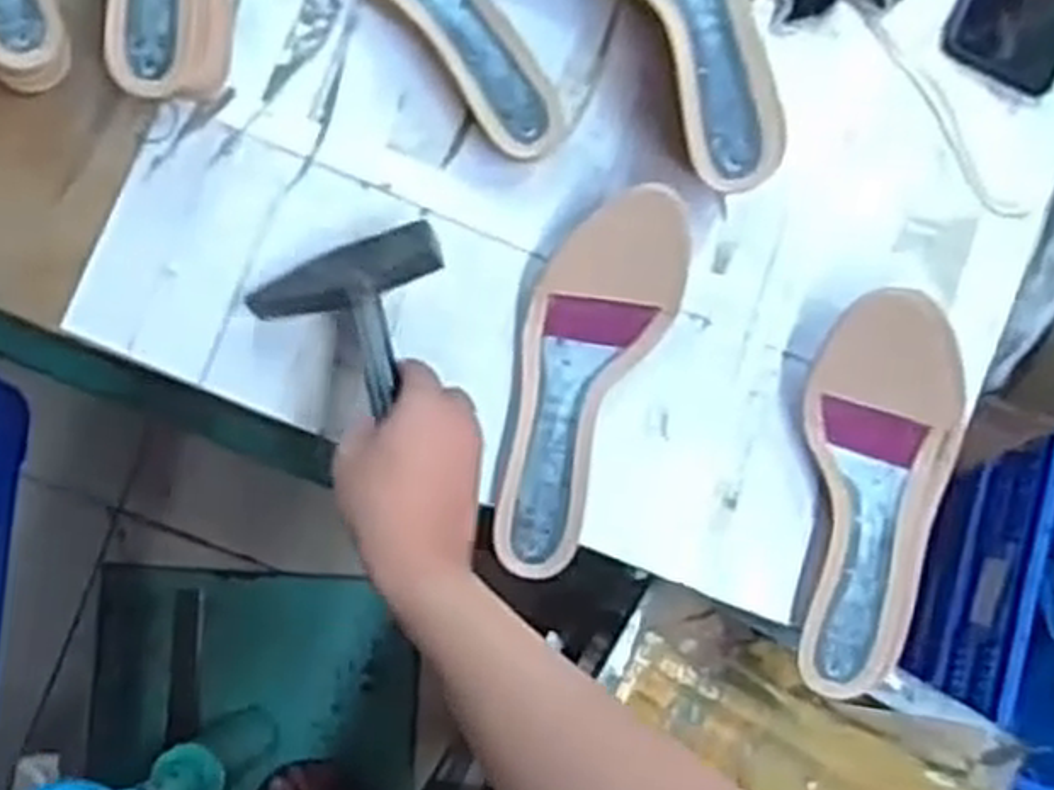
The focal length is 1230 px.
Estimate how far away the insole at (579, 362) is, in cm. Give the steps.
Opposite edges: (666, 185), (503, 568)
Actual size ≈ 25.4 cm
Size in pixels = √((666 - 503)² + (568 - 185)²) = 416 px
Depth = focal length × actual size / size in pixels = 1230 × 25.4 / 416 = 75.1 cm
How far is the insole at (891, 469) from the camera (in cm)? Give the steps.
Opposite edges: (884, 288), (876, 686)
Actual size ≈ 24.3 cm
Size in pixels = √((884 - 876)² + (686 - 288)²) = 398 px
Depth = focal length × actual size / size in pixels = 1230 × 24.3 / 398 = 75.1 cm
